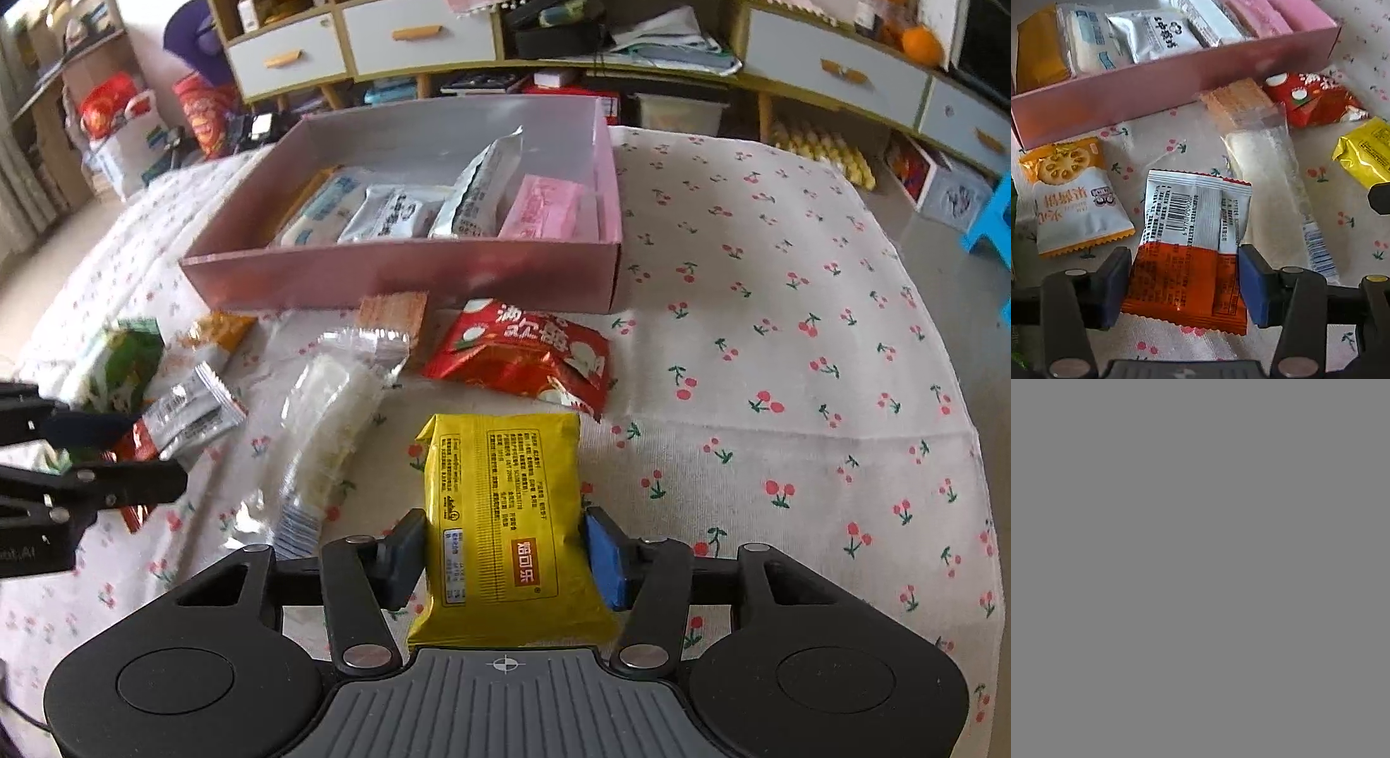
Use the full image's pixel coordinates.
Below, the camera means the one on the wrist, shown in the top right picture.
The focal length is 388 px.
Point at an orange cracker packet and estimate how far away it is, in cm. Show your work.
Location: (1076, 196)
Endpoints: (1034, 204), (1112, 185)
Span in the image = sqrt((1112 - 1034)^2 + (204 - 185)^2) = 80 px
True span ≈ 4.3 cm
Depth = focal length * true span / span in the image = 388 * 4.3 / 80 = 20.9 cm
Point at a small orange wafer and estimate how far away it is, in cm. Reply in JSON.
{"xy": [1235, 97], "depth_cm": 24.8}
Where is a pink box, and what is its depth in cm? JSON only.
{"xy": [1165, 81], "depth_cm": 23.7}
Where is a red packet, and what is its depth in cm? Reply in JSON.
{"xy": [1310, 97], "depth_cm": 25.3}
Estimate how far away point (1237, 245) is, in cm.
15.5
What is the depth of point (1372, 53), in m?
0.332
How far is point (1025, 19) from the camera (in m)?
0.311
